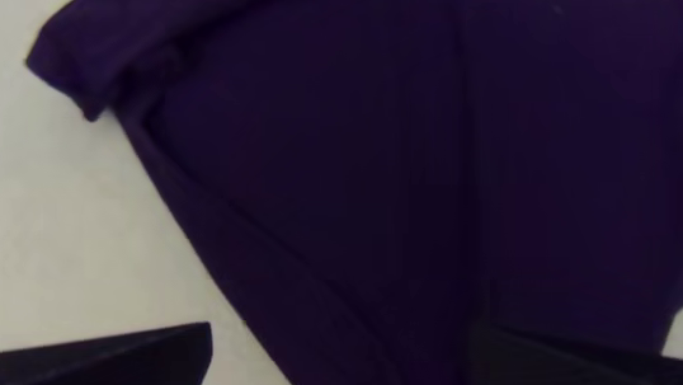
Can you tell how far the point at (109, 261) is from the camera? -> 0.205 metres
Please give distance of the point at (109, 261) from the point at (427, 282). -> 0.162 metres
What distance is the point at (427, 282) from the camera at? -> 0.197 metres
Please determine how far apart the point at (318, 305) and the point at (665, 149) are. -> 0.217 metres
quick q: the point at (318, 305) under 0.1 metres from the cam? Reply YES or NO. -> NO
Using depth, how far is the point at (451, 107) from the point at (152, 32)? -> 0.154 metres
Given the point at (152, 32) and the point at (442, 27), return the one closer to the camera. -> the point at (152, 32)
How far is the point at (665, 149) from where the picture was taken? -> 0.205 metres
